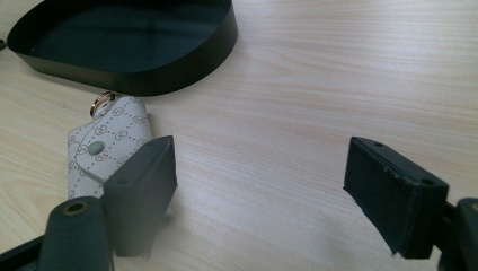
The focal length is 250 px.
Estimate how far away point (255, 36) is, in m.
0.243
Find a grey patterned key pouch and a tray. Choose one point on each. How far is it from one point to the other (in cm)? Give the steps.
Grey patterned key pouch: pixel (105, 141), depth ≈ 16.6 cm
Tray: pixel (140, 47), depth ≈ 27.1 cm
Offset in the image plane ≈ 10.3 cm
Depth offset = 27.1 − 16.6 = 10.5 cm
Distance = √(offset in the image plane² + depth offset²) = √(10.3² + 10.5²) = 14.7 cm
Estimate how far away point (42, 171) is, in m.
0.199
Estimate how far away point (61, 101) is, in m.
0.249
